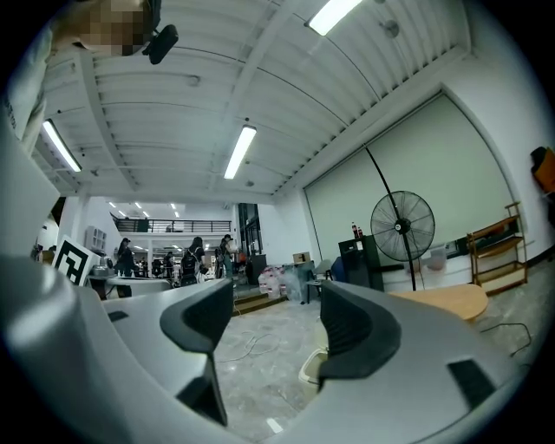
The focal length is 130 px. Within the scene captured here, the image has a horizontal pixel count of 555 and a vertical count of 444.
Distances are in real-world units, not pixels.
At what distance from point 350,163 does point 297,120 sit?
51.35 inches

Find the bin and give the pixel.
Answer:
(312,368)

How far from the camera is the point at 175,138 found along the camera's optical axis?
61.76 inches

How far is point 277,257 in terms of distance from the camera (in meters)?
3.95

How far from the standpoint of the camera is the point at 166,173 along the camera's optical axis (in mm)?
2184

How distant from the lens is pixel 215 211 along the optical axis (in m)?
5.79

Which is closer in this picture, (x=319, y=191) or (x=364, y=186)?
(x=364, y=186)

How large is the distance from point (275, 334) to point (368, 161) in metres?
3.07

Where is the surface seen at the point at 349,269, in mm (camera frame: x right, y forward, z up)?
(992, 1542, -668)

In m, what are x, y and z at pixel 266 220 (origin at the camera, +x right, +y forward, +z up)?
(-0.309, 4.609, -0.056)

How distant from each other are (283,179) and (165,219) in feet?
18.98

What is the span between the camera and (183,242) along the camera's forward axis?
5.37 meters

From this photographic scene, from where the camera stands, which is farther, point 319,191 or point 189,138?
point 319,191

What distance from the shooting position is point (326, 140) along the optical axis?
2265 mm

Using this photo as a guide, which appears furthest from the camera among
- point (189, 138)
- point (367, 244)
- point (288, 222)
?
point (288, 222)

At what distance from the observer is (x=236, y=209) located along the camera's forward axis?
5.64 meters

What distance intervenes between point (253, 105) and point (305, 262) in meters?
2.86

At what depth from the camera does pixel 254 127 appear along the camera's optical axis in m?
1.48
